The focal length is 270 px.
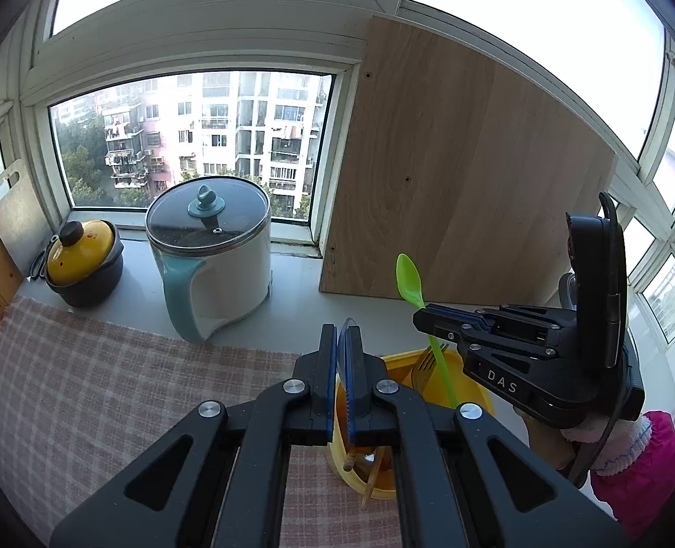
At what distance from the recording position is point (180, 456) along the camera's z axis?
0.05 m

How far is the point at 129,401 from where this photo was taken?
0.24 meters

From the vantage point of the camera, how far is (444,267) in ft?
1.40

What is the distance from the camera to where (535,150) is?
299 mm

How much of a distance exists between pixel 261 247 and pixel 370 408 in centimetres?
28.3

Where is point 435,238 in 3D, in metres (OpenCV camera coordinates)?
(0.149, -0.053, 0.392)

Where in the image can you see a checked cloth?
(119, 383)

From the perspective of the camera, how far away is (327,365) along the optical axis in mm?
92

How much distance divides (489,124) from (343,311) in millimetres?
355

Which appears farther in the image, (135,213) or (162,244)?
(135,213)

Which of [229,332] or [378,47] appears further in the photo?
[229,332]

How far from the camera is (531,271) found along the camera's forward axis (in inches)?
17.54

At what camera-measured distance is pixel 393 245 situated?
0.40m

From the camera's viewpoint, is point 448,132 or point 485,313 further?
point 448,132

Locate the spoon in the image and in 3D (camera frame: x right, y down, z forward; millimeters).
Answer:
(409, 277), at (59, 3, 217)

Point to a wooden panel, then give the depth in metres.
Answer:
[461, 172], 0.327 metres

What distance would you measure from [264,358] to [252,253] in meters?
0.14

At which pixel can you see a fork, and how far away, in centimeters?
[430,361], 23.9 centimeters

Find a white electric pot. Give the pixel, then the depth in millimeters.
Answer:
(215, 260), 269 millimeters

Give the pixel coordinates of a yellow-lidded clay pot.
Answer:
(84, 260)

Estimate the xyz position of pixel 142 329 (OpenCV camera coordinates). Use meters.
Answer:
(-0.292, 0.086, 0.323)

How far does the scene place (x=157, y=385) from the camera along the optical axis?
27.4 centimetres

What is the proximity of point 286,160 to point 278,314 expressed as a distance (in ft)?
0.85
